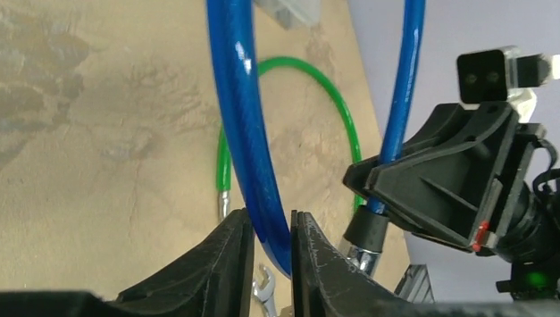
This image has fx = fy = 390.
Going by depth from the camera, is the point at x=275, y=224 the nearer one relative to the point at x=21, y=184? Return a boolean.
True

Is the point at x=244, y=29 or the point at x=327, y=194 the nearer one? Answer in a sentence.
The point at x=244, y=29 is closer to the camera.

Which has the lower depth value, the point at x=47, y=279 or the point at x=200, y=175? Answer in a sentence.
The point at x=47, y=279 is nearer the lens.

